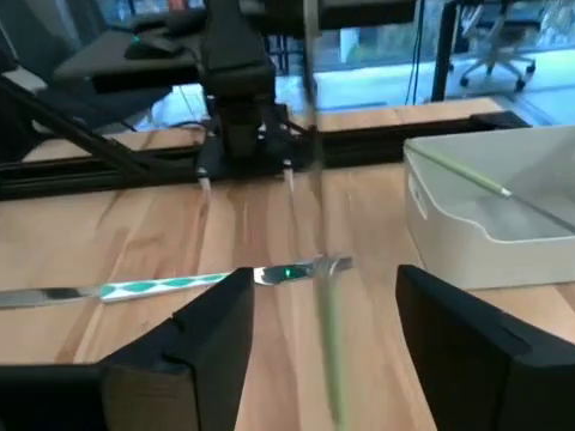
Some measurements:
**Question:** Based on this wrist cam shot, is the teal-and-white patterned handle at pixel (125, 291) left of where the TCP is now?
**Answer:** yes

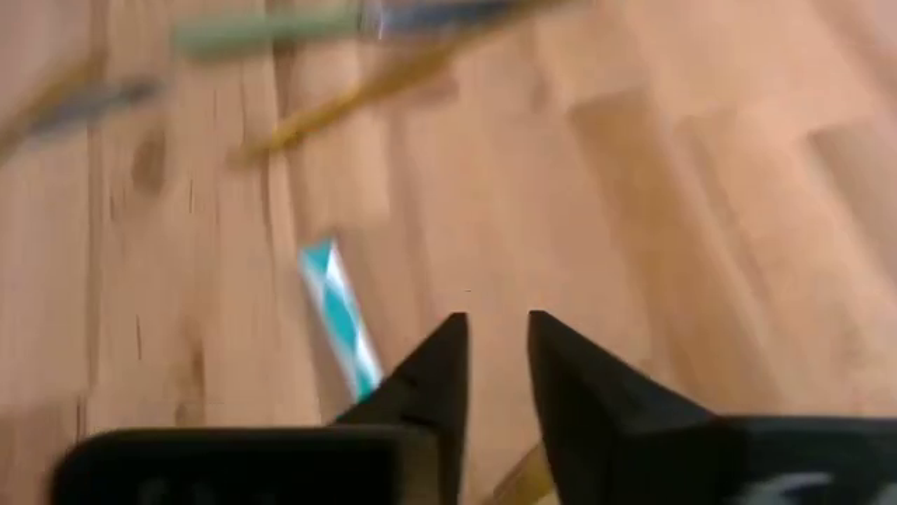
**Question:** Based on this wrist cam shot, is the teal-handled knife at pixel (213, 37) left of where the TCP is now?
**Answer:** yes

